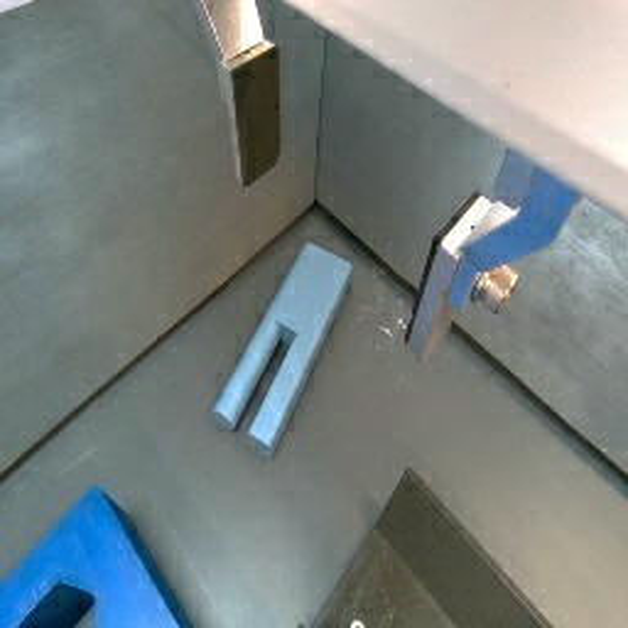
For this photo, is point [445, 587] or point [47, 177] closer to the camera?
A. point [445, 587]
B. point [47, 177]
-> A.
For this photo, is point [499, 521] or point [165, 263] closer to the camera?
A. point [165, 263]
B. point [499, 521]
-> B.
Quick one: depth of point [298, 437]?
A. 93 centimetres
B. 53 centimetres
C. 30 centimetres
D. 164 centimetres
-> C.
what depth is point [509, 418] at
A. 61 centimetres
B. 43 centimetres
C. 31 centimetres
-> C.
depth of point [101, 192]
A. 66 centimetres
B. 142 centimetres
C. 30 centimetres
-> C.
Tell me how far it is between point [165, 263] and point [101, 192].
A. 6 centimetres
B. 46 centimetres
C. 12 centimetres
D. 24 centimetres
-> A.
